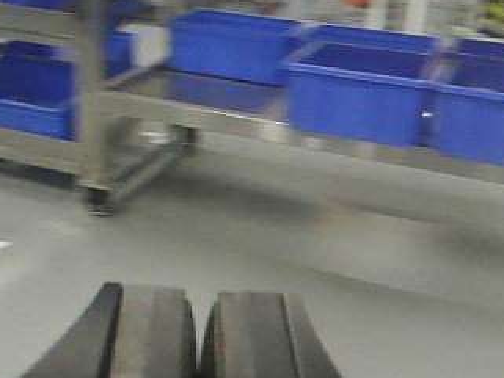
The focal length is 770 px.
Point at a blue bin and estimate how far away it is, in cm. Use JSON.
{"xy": [349, 91], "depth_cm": 190.1}
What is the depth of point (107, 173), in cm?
234.6
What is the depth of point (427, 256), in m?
2.24
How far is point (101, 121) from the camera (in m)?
2.29
